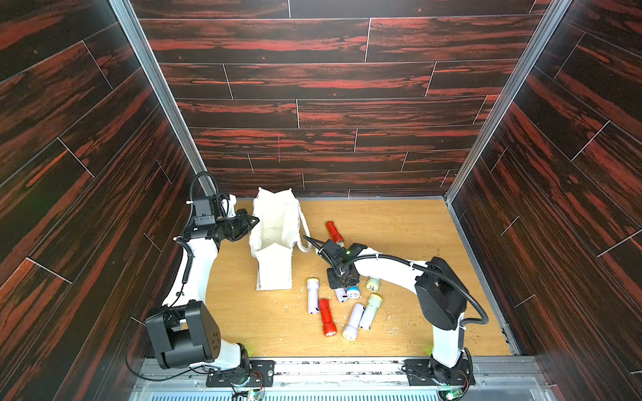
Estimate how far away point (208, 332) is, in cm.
44.0
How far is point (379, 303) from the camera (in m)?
0.862
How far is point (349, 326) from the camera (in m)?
0.807
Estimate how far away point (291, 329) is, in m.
0.838
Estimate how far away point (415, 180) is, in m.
1.162
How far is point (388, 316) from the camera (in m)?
0.862
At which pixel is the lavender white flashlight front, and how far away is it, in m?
(350, 331), 0.805 m
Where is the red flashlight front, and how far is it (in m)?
(329, 328), 0.809 m
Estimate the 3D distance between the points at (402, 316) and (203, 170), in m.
1.018
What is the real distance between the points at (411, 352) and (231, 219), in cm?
71.4
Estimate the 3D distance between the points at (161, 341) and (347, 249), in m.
0.452
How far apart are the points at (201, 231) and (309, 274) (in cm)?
48.5
